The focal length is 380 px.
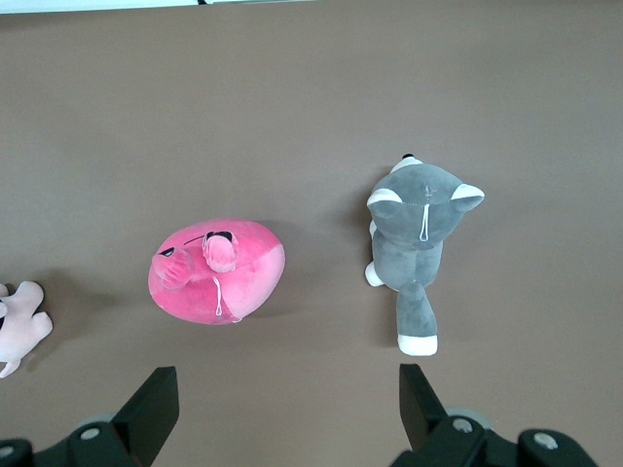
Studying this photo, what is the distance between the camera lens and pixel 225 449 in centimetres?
62.1

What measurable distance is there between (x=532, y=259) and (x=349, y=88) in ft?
1.331

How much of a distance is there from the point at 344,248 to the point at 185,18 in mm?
447

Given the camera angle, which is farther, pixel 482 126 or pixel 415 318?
pixel 482 126

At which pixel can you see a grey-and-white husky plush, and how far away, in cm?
[417, 238], 47.3 cm

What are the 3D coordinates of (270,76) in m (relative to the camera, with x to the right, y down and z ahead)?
(-0.070, -0.254, 0.600)

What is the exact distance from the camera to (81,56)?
0.599 m

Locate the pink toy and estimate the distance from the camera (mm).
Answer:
(216,270), 437 mm

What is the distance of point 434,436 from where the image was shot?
10.2cm

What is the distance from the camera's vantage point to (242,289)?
48.0 cm

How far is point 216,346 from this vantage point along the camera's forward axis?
0.614m

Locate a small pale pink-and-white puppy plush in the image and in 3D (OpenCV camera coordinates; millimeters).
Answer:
[17,325], at (-441, 135, 554)

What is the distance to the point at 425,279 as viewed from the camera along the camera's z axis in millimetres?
529

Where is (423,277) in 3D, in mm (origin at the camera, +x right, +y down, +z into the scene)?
(153, 60, 526)

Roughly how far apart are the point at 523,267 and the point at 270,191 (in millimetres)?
429

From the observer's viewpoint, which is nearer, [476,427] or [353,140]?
[476,427]

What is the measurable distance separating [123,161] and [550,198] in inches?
27.29

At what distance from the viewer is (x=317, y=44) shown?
598 millimetres

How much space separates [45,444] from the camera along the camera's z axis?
2.031 feet

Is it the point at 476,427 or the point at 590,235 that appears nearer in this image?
the point at 476,427
